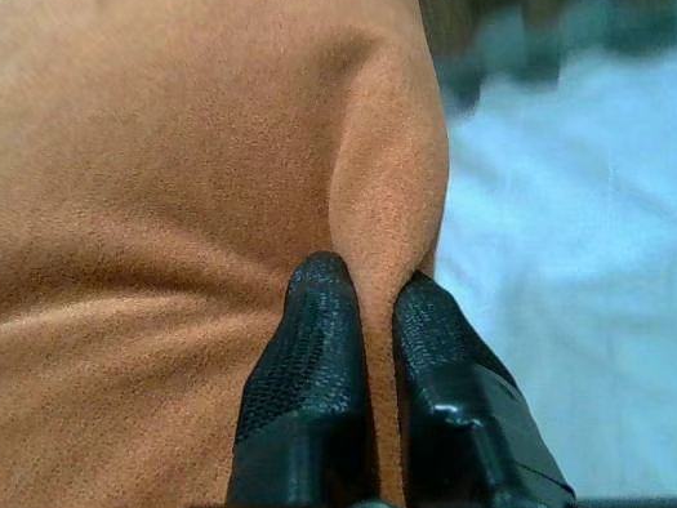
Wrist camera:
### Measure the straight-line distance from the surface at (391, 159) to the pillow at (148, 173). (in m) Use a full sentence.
The surface at (391, 159) and the pillow at (148, 173) sit about 0.051 metres from each other.

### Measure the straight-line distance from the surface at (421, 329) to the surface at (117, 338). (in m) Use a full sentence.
The surface at (421, 329) and the surface at (117, 338) sit about 0.062 metres from each other.

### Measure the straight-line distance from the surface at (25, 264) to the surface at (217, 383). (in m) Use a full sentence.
The surface at (25, 264) and the surface at (217, 383) sit about 0.048 metres from each other.

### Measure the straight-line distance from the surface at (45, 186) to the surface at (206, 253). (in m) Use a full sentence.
The surface at (45, 186) and the surface at (206, 253) sit about 0.038 metres from each other.

